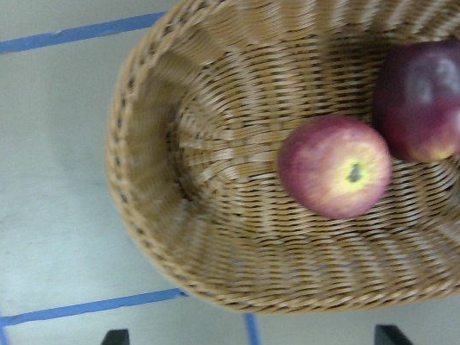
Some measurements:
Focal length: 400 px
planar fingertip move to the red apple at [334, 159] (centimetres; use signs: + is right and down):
(+6.5, -6.7)
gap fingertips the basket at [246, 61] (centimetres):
22.5
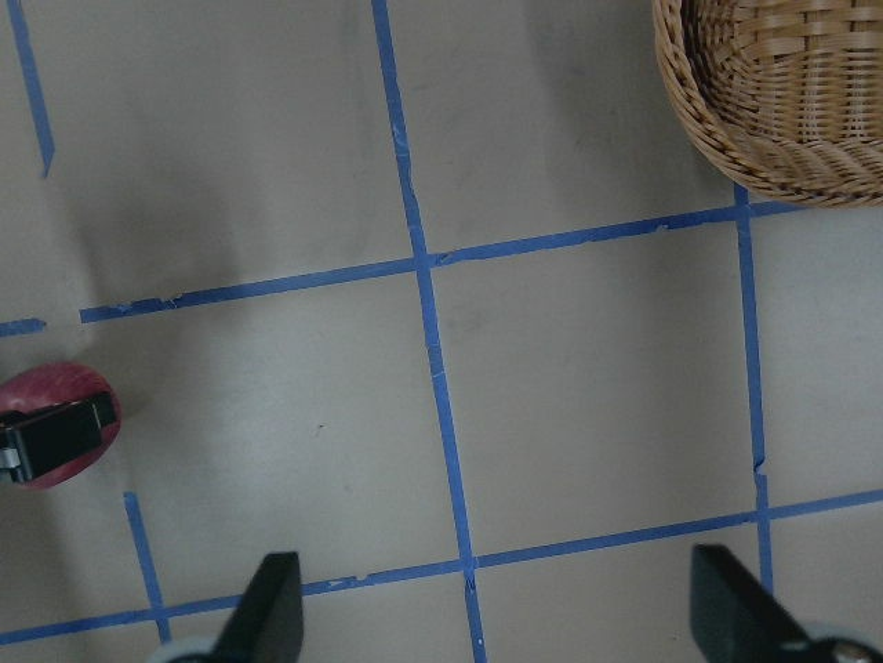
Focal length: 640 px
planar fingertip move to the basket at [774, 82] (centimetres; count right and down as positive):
(+21.3, -19.6)
